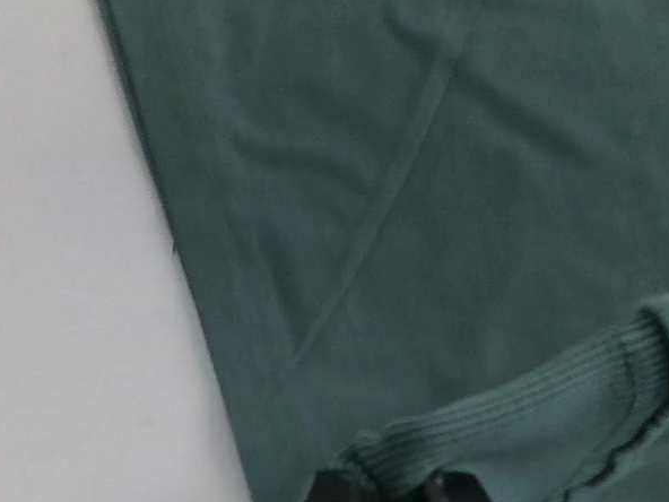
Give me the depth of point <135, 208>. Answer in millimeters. 315
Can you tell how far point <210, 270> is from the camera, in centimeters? 32.3
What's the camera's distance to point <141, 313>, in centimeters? 31.5
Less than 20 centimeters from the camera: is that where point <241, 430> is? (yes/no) No.
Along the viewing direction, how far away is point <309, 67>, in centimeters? 32.8
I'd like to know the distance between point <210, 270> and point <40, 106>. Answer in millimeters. 71
